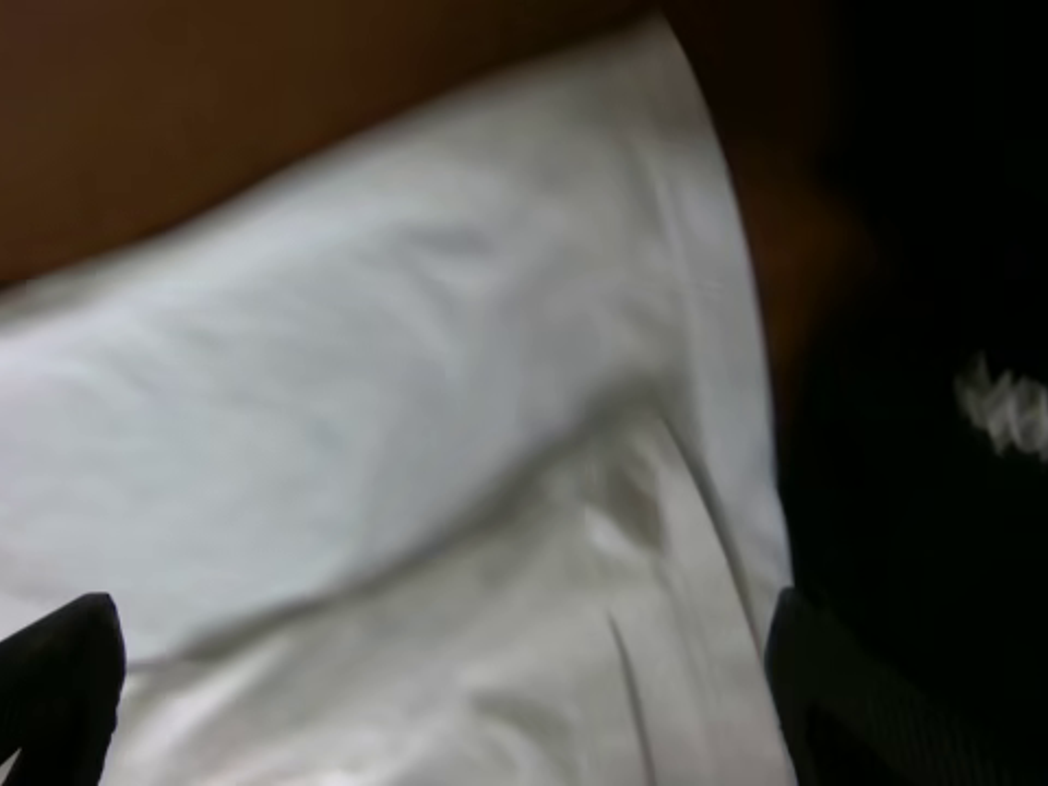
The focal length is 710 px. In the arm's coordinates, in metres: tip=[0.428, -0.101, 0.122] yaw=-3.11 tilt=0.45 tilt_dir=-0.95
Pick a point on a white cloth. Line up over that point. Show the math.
White cloth: at (191, 433)
Going straight down, the gripper lands at: (552, 478)
Gap right in the picture ≈ -0.131 m
Gap up in the picture ≈ 0.009 m
Picture right, in the arm's axes = (cos(yaw), sin(yaw)) = (cos(-3.11), sin(-3.11)) = (-1.000, -0.032)
Picture up, in the arm's axes = (-sin(yaw), cos(yaw)) = (0.032, -1.000)
Move = gap right × picture right + gap up × picture up = -0.131 × (-1.000, -0.032) + 0.009 × (0.032, -1.000) = (0.131, -0.005) m
Target = tip + move = (0.428, -0.101) + (0.131, -0.005) = (0.559, -0.106) m
Distance to move = √(0.131² + (-0.005)²) = 0.131 m
Lined up before moving (within 0.02 m)? 0.131 ≥ 0.02, so no
